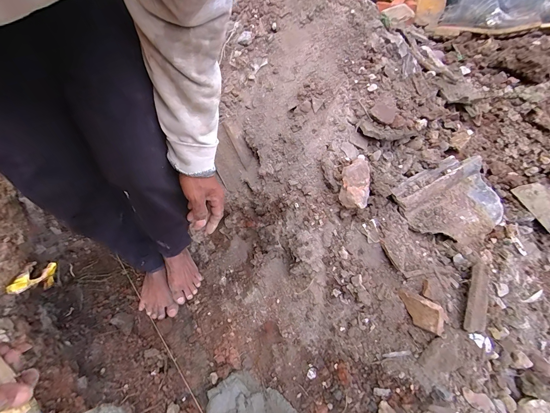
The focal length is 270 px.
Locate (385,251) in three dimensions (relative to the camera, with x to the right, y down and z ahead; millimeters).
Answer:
(260, 107, 628)

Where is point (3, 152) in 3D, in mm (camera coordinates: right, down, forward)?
(-430, -85, 422)

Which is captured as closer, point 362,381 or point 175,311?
point 362,381

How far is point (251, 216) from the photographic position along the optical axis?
76.1 centimetres

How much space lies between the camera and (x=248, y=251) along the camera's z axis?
76.7 centimetres

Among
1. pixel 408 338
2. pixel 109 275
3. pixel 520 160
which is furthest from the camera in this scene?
pixel 109 275

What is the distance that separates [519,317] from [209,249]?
0.849 metres

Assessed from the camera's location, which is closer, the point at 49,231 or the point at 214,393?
the point at 214,393

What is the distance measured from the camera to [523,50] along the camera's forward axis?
739 millimetres

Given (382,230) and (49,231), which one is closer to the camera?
(382,230)

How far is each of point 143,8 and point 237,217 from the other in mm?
529

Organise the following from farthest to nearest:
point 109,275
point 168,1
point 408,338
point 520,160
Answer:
point 109,275
point 520,160
point 408,338
point 168,1

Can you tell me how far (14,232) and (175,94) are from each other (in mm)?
471

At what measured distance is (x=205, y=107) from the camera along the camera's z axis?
396 millimetres

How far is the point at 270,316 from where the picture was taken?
0.704 m

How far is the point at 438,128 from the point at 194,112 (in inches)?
23.33

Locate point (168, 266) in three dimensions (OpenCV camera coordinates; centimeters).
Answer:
(-30.3, 17.2, 76.1)

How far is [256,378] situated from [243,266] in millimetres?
282

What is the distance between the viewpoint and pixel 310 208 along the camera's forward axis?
2.090 ft

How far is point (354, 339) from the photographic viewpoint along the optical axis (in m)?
0.643

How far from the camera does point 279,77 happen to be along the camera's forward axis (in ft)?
2.186

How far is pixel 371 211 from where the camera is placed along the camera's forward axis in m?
0.632

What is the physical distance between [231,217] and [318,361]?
1.432 ft
